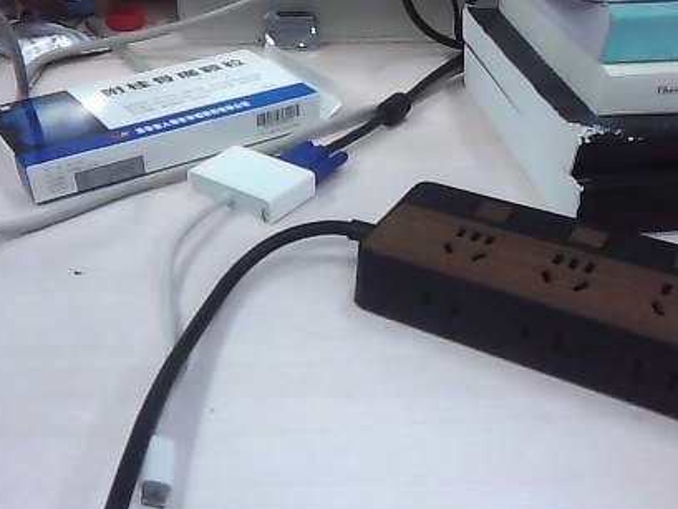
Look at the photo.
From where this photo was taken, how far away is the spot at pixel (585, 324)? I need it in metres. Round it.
0.29

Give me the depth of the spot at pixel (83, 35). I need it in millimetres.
629

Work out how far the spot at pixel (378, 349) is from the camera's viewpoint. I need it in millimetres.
315

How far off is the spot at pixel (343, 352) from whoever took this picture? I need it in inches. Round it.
12

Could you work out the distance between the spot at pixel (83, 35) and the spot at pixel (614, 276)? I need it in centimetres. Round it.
49

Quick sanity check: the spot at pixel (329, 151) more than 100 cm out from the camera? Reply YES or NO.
NO

